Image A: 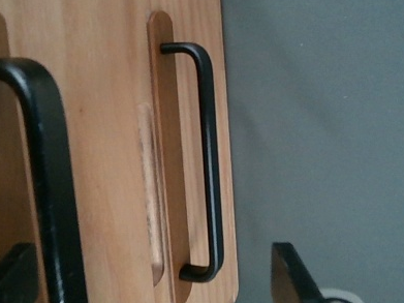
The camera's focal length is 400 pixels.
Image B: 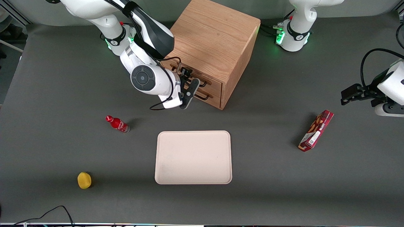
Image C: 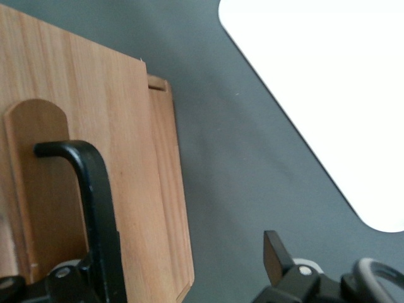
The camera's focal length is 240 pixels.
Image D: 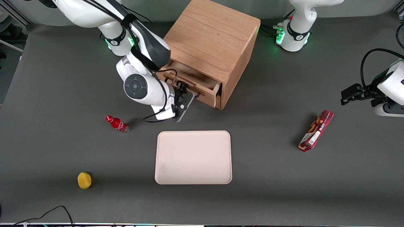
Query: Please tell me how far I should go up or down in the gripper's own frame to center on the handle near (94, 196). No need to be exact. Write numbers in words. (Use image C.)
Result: Thirty-eight millimetres up
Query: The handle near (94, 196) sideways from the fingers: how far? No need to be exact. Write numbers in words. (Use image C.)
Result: Forty-one millimetres left
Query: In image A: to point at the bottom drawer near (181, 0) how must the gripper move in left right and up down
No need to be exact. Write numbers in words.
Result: Thirteen millimetres right; one hundred eighteen millimetres up
